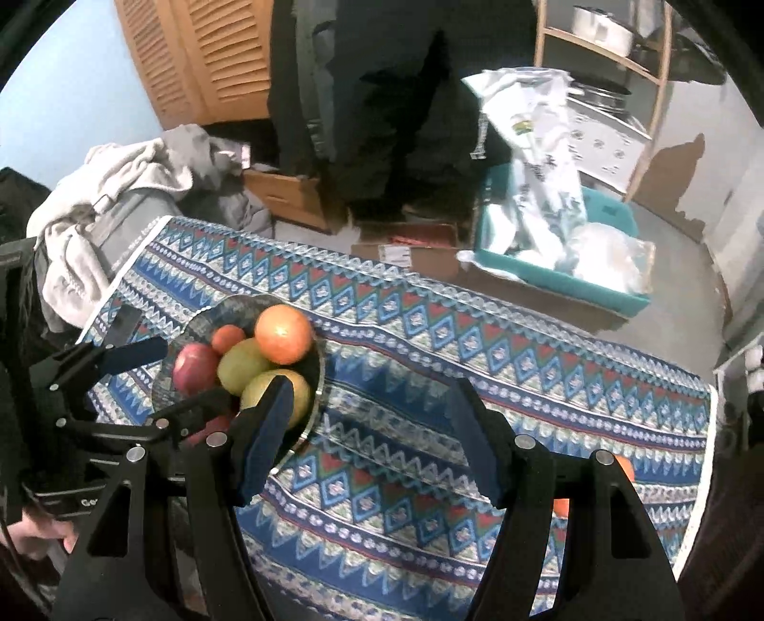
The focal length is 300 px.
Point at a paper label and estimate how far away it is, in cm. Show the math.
Pixel: (396, 255)
Edges: (379, 256), (410, 256)
Apparent span = 410 − 379 = 31 px
True span ≈ 7.6 cm
Distance = focal length × true span ÷ apparent span = 300 × 7.6 ÷ 31 = 73.5 cm
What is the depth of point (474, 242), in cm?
48.2
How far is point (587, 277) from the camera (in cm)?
39.9
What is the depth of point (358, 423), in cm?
28.5
